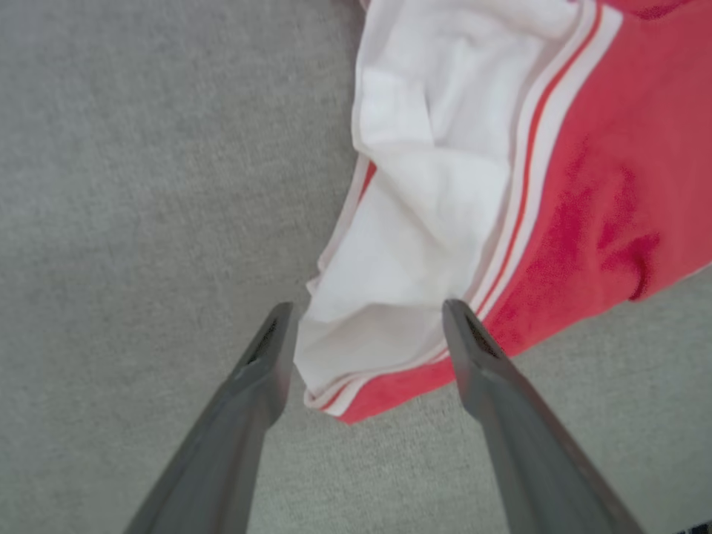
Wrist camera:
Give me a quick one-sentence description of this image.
Two dark gripper fingers reach toward a crumpled red and white piece of clothing with striped trim on a plain grey surface.
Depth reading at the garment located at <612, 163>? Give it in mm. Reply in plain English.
Looks like 135 mm.
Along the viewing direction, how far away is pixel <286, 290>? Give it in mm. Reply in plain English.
It's about 153 mm away.
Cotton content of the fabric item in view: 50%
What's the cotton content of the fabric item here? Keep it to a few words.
50% cotton
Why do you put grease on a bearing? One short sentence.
Grease reduces friction and wear between the moving parts.
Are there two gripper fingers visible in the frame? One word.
Yes
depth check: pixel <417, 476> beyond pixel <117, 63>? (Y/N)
Y
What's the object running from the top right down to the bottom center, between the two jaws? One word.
Garment
